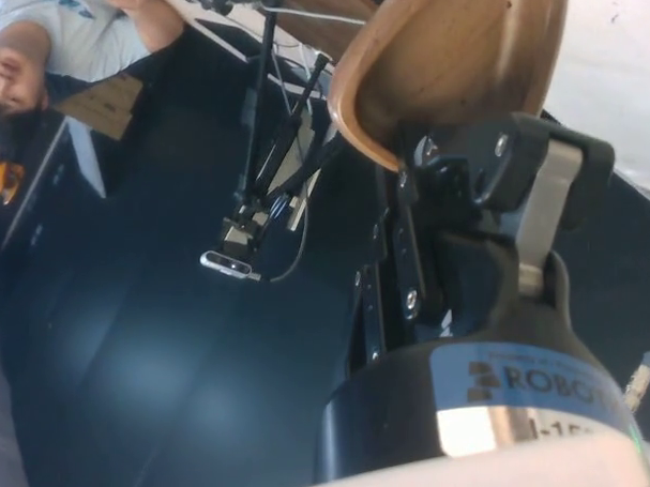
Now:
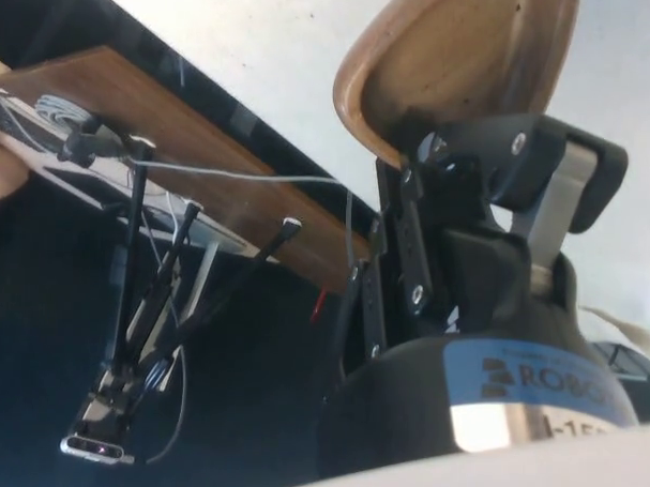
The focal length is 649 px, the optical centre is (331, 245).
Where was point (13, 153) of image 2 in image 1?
[169, 5]
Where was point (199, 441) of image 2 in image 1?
[325, 281]
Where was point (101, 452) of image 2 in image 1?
[233, 267]
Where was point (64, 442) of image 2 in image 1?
[203, 256]
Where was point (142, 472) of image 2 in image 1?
[277, 303]
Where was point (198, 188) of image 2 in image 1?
[325, 38]
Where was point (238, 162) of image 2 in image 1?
[357, 7]
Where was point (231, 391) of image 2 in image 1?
[356, 240]
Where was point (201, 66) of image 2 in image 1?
out of view
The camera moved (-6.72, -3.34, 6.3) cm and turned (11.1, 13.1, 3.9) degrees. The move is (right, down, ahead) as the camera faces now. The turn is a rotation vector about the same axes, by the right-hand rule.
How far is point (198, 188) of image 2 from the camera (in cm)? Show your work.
Same point in image 1: (325, 38)
Lens distortion: small
Corrected for the turn = (325, 38) rotated by (-11.1, -13.1, -3.9) degrees = (167, 172)
Shift in x = 167 − 198 = -31 px
Pixels from centre = 167 − 331 = -164 px
Depth = (focal length × move right − pixels from centre × move ahead) ÷ shift = (649 × (-6.72) − (-164) × 6.3) ÷ (-31) = (-4361.28 − (-1033.2)) ÷ (-31) = -3328.08 ÷ (-31) = 107.4 cm
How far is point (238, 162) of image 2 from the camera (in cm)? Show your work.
Same point in image 1: (357, 7)
Lens distortion: small
Corrected for the turn = (357, 7) rotated by (-11.1, -13.1, -3.9) degrees = (198, 143)
Shift in x = 198 − 238 = -40 px
Pixels from centre = 198 − 331 = -133 px
Depth = (focal length × move right − pixels from centre × move ahead) ÷ shift = (649 × (-6.72) − (-133) × 6.3) ÷ (-40) = (-4361.28 − (-837.9)) ÷ (-40) = -3523.38 ÷ (-40) = 88.1 cm
